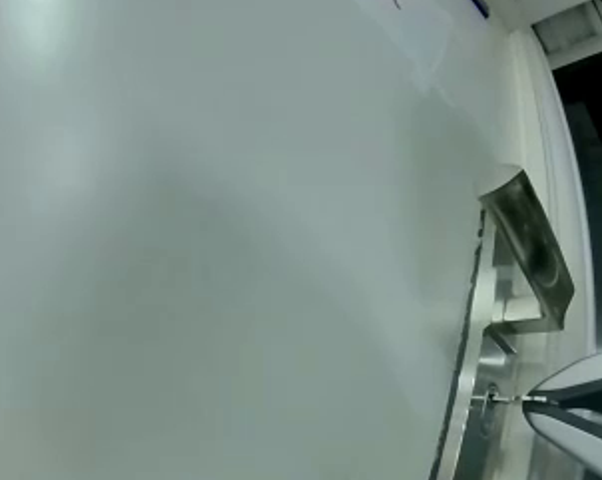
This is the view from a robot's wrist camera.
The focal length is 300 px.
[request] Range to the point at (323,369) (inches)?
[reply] 4.7 inches or so.
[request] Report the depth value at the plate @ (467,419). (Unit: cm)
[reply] 14.3 centimetres.
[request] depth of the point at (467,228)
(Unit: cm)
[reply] Estimated at 22.2 centimetres.
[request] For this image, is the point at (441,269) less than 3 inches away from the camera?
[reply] no
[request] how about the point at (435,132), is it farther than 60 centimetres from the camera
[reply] no
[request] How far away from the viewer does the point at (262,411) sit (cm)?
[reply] 10.2 centimetres from the camera.
